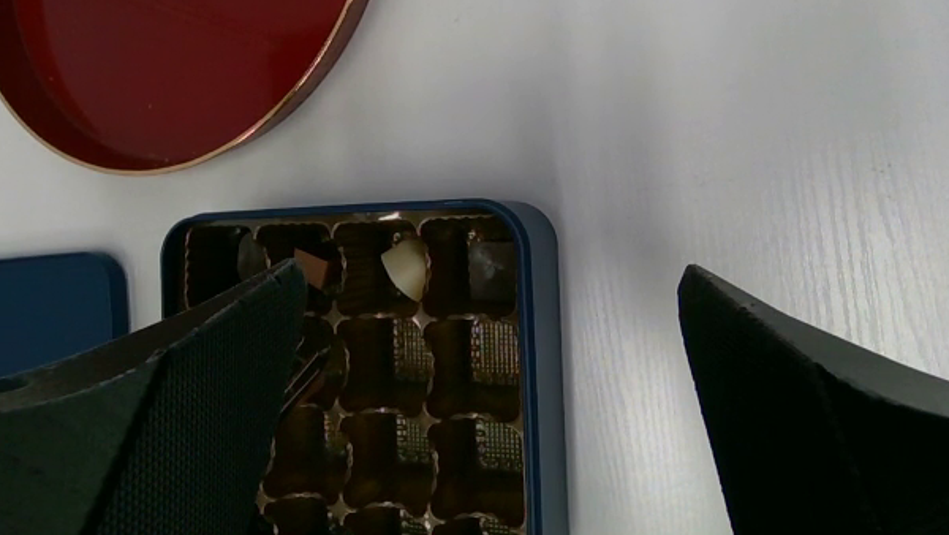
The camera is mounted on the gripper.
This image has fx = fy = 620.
If this photo were printed and then turned round through a full circle, which side would the red plate at <170, 11> be on, right or left?

left

To tow the red plate at <170, 11> closer to the centre of the photo, which side of it should the rope be tied to, right or left?

right

